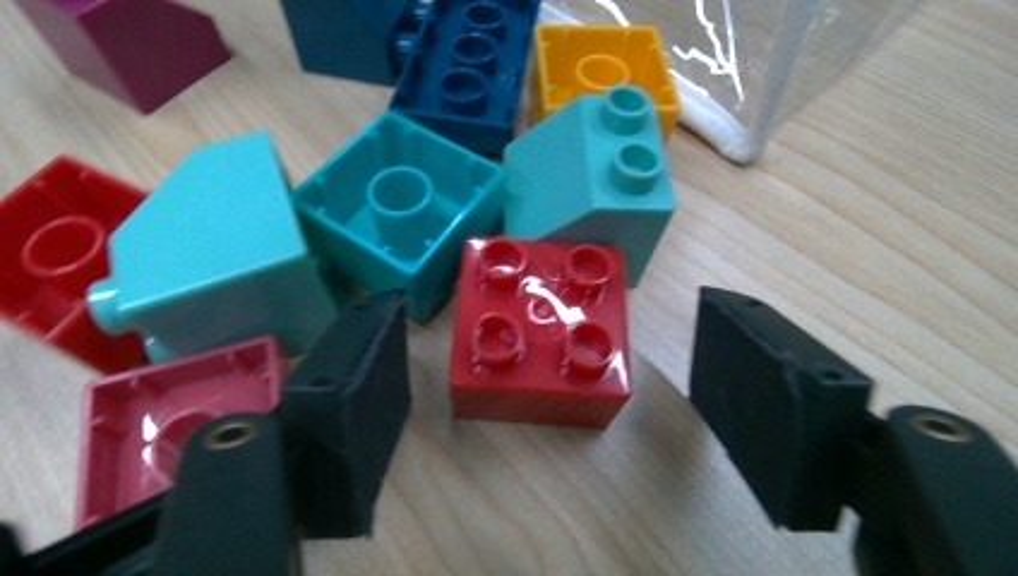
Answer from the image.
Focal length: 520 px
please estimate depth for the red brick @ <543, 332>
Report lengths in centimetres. The camera is 9.5 centimetres from the red brick @ <543, 332>.
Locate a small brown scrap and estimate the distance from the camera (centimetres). The camera can't see the small brown scrap from here.
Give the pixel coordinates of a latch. No latch in view, so I can't say.
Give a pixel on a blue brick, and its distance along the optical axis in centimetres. <464, 66>, 14.2 centimetres
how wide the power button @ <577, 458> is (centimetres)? I don't see the power button anywhere in the frame.
